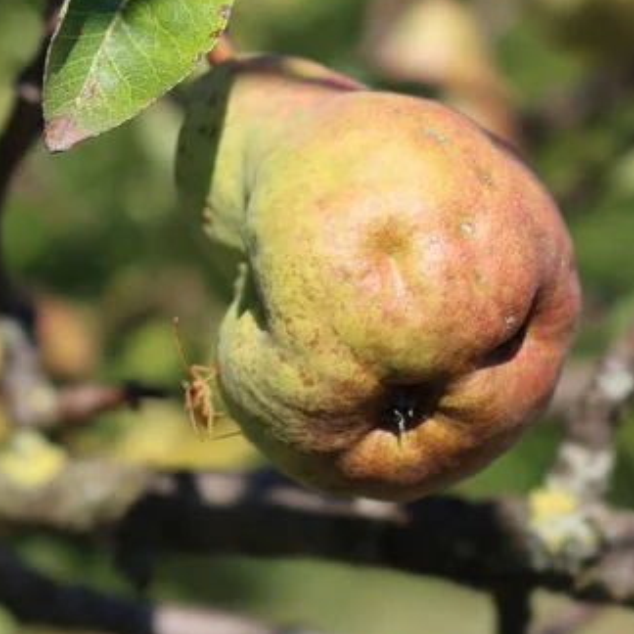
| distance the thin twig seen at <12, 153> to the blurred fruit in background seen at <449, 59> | 0.26 metres |
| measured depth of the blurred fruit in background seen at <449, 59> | 0.59 metres |
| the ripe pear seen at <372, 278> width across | 0.06 metres |
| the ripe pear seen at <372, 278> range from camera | 0.30 metres |
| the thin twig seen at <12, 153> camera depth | 0.35 metres |
